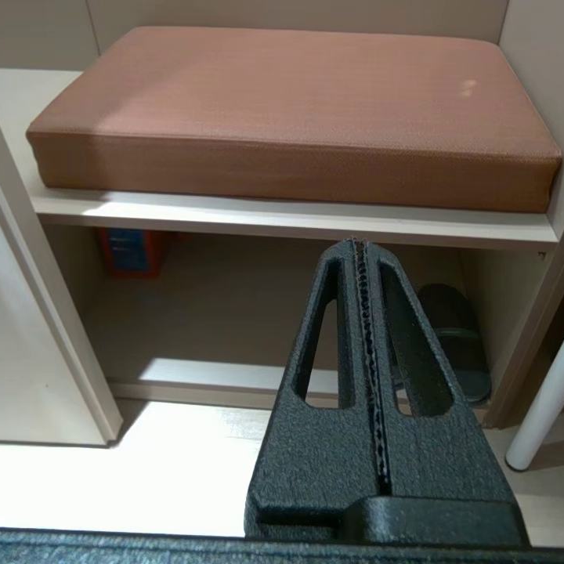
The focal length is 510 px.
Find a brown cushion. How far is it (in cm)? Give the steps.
Position in the image: (305, 110)
Edges: (52, 102), (548, 128)
Apparent span = sqrt((548 - 52)**2 + (128 - 102)**2) = 497 px
True span ~ 65.8 cm
Distance = focal length * true span / apparent span = 510 * 65.8 / 497 = 67.5 cm
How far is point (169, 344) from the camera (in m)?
0.955
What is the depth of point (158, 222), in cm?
65.6
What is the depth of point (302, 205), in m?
0.670
